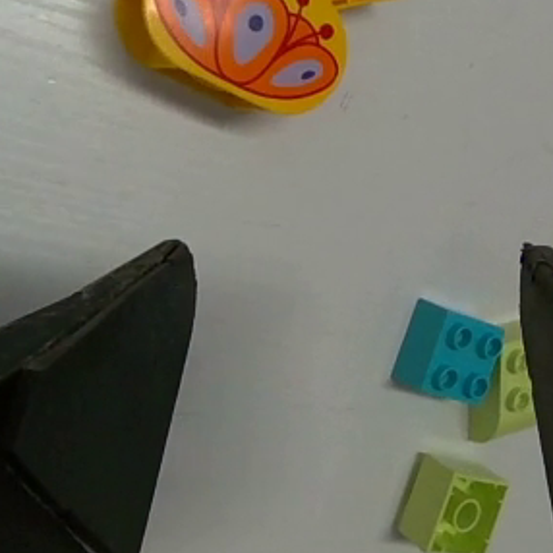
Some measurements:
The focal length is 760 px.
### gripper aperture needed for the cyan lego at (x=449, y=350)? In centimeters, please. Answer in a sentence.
The cyan lego at (x=449, y=350) measures 3.7 cm across.

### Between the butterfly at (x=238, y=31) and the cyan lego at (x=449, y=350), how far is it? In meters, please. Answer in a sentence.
From the cyan lego at (x=449, y=350) to the butterfly at (x=238, y=31) it is 0.142 m.

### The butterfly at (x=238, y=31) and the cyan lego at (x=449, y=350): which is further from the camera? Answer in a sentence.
In this photo, of the butterfly at (x=238, y=31) and the cyan lego at (x=449, y=350), the more distant one is the cyan lego.

